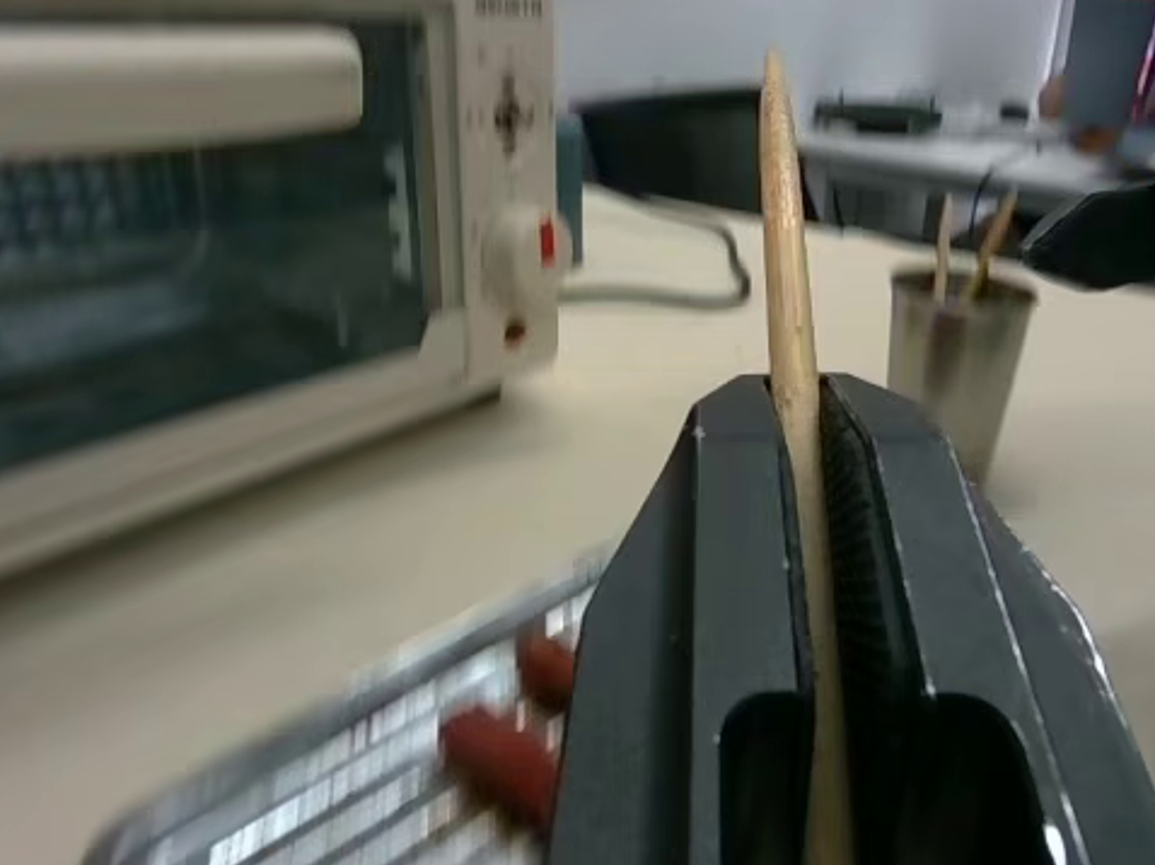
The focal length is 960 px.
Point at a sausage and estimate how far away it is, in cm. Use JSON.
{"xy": [498, 757], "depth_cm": 23.1}
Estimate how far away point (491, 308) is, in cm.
40.3
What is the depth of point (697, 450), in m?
0.076
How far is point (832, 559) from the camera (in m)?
0.079
